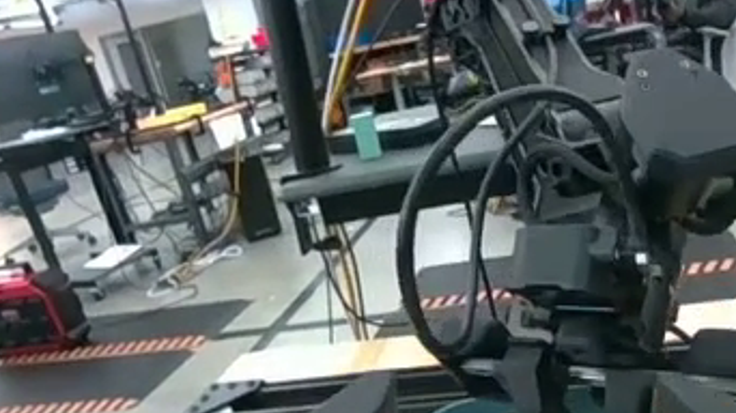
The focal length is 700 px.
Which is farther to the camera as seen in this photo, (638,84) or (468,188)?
(468,188)

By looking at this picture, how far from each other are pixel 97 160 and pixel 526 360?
4514 millimetres

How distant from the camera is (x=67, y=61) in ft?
14.29

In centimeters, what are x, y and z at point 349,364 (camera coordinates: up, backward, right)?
(-16.5, -72.3, -1.8)

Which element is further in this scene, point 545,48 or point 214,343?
point 214,343

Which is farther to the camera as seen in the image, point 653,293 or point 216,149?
point 216,149

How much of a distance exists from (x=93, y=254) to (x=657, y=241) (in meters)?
4.71

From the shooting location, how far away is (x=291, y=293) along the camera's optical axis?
3.62 m

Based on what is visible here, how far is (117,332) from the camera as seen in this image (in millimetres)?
3707

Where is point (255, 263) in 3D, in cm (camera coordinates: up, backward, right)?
(-34.6, -426.5, -65.7)

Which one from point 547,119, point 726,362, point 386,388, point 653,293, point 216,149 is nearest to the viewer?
point 386,388

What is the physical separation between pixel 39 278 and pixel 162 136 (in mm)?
1384

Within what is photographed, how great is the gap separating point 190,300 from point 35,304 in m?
0.73

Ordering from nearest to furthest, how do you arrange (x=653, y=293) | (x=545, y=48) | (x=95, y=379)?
(x=653, y=293), (x=545, y=48), (x=95, y=379)

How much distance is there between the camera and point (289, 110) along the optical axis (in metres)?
0.99

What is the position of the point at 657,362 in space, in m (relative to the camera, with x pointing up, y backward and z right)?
(-0.076, -0.320, 0.141)

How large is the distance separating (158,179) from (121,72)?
87.3 centimetres

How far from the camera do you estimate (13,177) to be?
4254 millimetres

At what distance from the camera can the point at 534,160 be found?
0.38 m

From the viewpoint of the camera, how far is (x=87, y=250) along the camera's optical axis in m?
4.72

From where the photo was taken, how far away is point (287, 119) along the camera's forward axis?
992mm

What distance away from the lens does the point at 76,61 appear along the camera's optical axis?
4375 millimetres

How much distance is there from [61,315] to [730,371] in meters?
3.75
